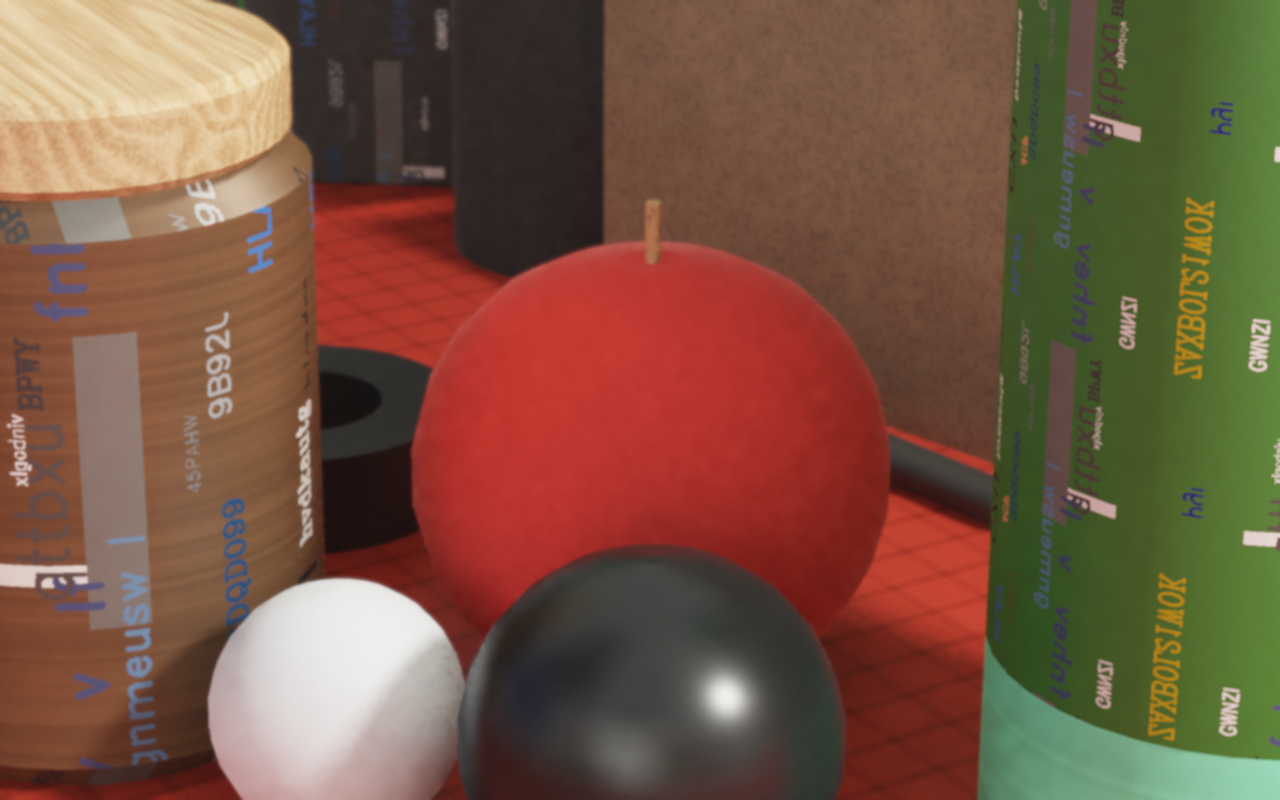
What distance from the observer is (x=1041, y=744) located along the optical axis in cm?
46.3

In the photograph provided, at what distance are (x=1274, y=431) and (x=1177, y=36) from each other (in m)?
0.054

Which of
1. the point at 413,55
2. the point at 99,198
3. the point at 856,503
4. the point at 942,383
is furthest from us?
the point at 413,55

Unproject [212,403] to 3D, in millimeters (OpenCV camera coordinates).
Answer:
(-66, 1, 499)

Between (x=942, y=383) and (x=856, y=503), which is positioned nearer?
(x=856, y=503)

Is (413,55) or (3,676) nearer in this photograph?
(3,676)

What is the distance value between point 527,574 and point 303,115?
31.3 cm

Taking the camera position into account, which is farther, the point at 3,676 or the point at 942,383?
the point at 942,383

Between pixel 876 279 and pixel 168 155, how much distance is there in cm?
20.8

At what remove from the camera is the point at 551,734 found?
45.0cm

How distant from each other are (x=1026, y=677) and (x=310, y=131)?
1.262 ft

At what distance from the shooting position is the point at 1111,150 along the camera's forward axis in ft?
1.396

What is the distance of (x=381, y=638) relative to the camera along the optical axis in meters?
0.487

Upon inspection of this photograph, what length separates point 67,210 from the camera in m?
0.482

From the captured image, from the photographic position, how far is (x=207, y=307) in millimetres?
493

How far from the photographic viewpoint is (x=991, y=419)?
0.643 meters

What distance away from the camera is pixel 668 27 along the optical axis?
0.679 meters

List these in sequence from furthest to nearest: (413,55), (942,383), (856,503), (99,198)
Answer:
1. (413,55)
2. (942,383)
3. (856,503)
4. (99,198)

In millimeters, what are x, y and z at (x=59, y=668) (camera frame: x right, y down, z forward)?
(-90, 42, 505)

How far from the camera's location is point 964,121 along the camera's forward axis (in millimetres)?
628

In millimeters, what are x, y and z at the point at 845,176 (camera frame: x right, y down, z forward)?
(41, -45, 654)

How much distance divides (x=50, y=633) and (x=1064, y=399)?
0.165 meters

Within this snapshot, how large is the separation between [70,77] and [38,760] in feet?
0.354
